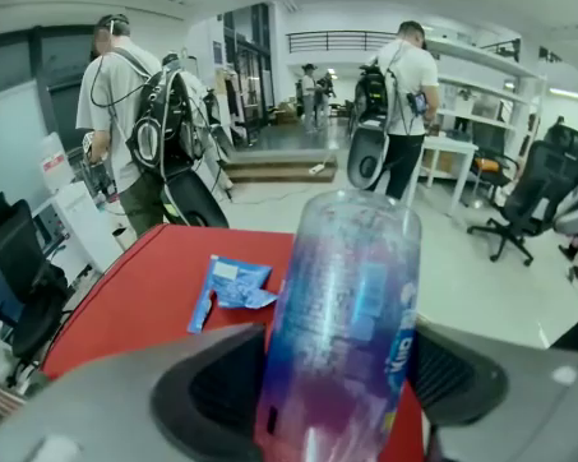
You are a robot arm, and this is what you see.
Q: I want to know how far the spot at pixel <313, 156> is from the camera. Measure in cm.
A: Approximately 277.2 cm.
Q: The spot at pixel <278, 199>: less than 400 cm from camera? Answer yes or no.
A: yes
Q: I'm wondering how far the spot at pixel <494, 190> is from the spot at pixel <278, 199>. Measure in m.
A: approx 2.151 m
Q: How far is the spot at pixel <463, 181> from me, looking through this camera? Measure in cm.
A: It's about 131.3 cm away.
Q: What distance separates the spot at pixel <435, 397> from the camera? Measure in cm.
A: The spot at pixel <435, 397> sits about 4.7 cm away.
